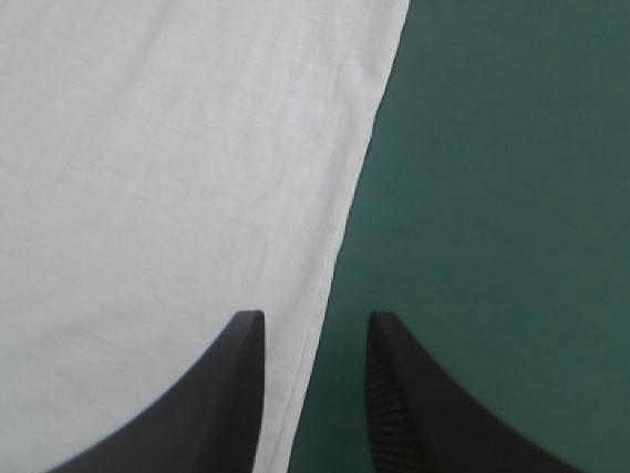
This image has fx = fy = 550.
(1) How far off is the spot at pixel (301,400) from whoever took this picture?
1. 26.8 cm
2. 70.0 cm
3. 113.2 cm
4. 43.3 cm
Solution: 1
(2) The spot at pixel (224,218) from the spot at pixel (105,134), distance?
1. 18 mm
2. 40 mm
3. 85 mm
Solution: 3
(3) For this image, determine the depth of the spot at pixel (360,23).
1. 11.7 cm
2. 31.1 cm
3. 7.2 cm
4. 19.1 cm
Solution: 2
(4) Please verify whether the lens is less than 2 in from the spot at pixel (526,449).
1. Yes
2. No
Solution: 2
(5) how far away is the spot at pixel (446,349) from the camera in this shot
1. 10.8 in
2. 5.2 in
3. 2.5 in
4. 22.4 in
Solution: 1
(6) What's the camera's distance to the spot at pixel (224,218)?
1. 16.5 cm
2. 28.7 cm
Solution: 2
